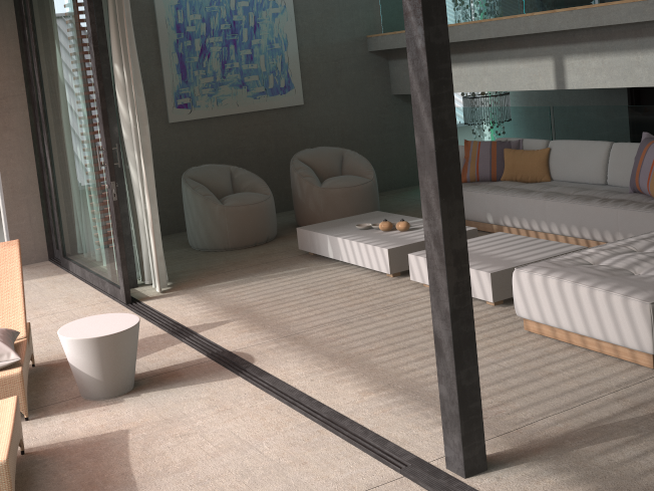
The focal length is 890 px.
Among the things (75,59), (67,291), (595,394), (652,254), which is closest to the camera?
(595,394)

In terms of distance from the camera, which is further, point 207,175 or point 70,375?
point 207,175

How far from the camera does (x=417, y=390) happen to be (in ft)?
15.7

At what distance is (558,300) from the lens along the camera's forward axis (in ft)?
16.9

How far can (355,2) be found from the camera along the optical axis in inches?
420

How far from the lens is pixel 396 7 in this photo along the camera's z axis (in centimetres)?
1053

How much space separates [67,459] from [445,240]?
2.17m

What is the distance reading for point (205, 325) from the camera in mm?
6272

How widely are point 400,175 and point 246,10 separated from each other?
116 inches

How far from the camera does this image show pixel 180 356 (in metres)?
5.72

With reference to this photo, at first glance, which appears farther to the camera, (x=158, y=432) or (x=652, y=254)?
(x=652, y=254)

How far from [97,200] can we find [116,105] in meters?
0.81

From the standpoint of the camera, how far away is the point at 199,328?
20.4 feet

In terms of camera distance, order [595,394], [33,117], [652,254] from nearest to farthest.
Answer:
[595,394]
[652,254]
[33,117]

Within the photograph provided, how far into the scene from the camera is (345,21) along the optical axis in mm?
10632

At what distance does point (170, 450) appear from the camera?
4370mm

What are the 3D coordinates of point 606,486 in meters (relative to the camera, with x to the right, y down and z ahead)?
(1.08, 0.93, 3.66)

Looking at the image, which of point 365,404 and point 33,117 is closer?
point 365,404

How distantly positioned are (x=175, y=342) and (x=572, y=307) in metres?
2.58

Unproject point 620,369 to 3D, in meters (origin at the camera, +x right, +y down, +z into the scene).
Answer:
(1.52, 0.63, 4.82)

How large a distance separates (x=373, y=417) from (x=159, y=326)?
2373mm

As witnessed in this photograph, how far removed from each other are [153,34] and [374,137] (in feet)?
10.3

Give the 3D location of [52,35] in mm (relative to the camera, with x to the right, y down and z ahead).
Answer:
(-2441, -1856, 7617)
